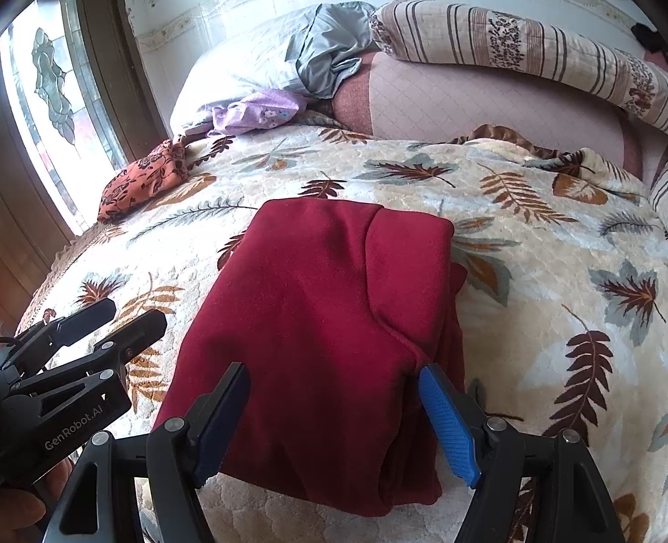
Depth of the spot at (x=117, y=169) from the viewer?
Roughly 81.1 cm.
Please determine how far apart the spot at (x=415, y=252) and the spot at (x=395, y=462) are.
Roughly 13.7 cm.
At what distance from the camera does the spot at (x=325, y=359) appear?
Roughly 15.3 cm.
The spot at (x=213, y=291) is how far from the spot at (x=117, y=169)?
Roughly 106.9 cm.
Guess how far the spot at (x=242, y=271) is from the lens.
Roughly 21.0 cm.
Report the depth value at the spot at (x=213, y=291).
Roughly 20.1 cm.
